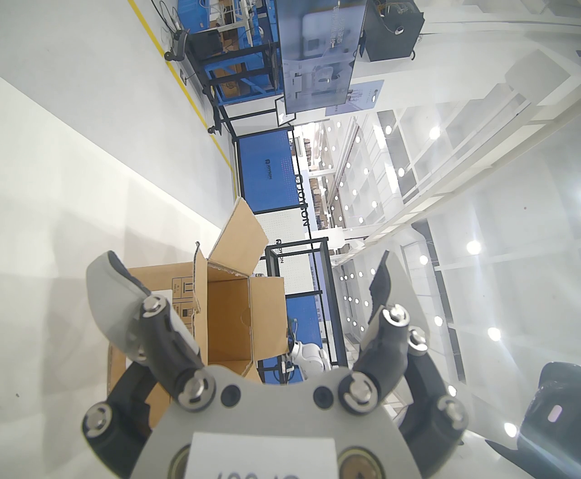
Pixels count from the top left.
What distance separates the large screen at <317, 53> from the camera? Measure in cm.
around 224.4cm
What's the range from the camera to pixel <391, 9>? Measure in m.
around 2.353m
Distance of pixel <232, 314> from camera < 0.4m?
no
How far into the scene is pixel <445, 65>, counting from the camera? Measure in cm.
around 293.7cm
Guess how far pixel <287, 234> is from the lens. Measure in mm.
around 3433mm
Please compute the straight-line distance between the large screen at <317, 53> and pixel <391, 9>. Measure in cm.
around 120.6cm
